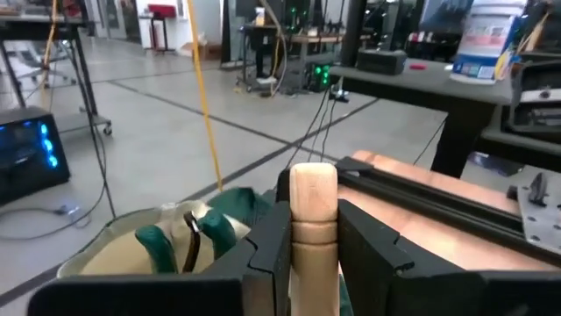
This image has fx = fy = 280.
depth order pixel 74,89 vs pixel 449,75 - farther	Pixel 74,89
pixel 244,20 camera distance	434 cm
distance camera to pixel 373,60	79 cm
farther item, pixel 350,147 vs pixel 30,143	Pixel 350,147
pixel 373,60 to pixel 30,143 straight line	206 cm
